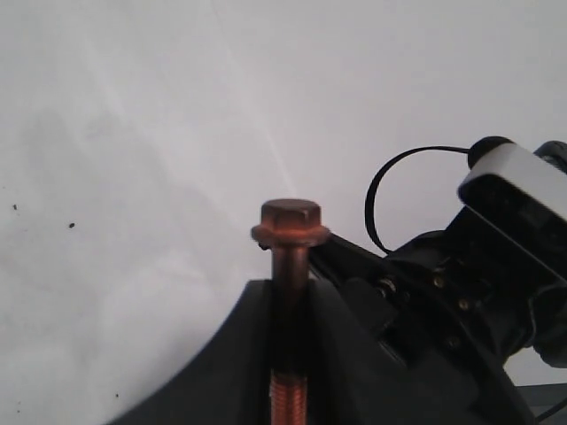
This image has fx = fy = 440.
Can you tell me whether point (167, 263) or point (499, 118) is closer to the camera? Point (167, 263)
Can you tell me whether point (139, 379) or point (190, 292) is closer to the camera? Point (139, 379)
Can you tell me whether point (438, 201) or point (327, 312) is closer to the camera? Point (327, 312)
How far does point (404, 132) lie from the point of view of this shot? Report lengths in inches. 27.1 inches
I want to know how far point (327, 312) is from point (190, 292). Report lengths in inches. 12.8 inches
